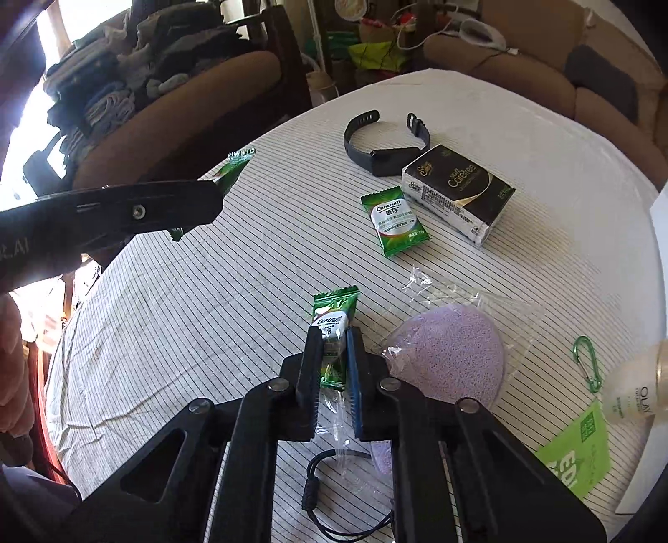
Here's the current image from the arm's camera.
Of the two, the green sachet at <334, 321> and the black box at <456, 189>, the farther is the black box.
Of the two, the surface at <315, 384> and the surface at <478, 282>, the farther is the surface at <478, 282>.
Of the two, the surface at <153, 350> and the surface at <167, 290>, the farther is the surface at <167, 290>.
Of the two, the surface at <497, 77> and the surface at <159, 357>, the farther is the surface at <497, 77>.
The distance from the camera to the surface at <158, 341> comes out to 5.9 inches.
